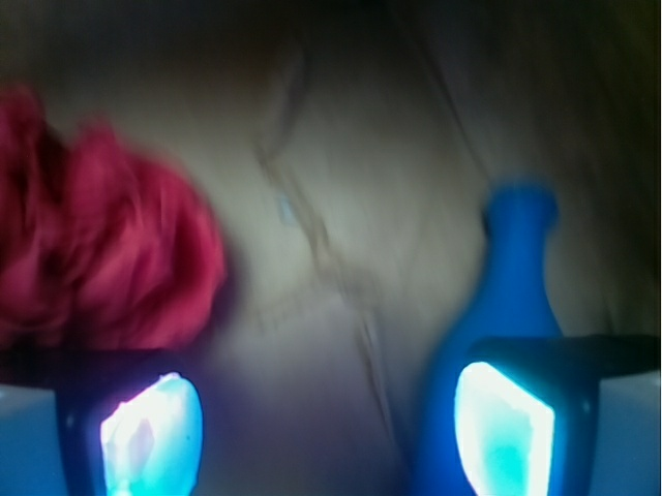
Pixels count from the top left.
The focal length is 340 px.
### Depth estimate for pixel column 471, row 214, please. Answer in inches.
Around 3.4 in.

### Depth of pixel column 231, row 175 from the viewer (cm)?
Around 8.1 cm.

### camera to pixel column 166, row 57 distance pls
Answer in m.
Around 0.083 m.

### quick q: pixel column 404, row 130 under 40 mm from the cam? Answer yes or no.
No.

